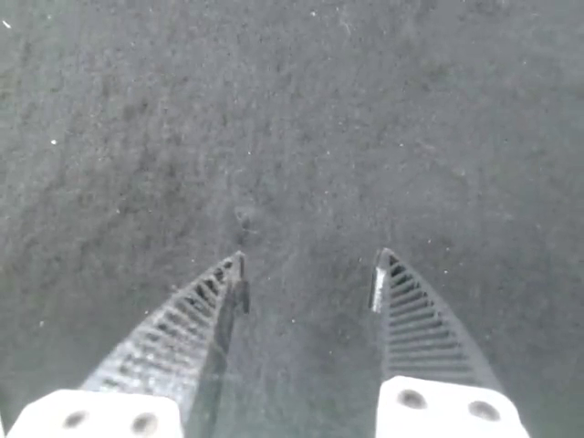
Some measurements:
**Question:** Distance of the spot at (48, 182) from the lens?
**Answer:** around 17 cm

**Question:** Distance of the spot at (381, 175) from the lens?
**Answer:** around 16 cm

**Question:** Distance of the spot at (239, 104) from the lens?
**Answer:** around 17 cm

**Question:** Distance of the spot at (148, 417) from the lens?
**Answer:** around 7 cm

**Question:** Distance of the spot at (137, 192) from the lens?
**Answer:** around 17 cm

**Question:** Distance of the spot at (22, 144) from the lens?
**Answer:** around 18 cm

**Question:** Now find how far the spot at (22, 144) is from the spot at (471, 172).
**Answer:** around 18 cm

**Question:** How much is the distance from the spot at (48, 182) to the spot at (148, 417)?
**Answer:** around 13 cm

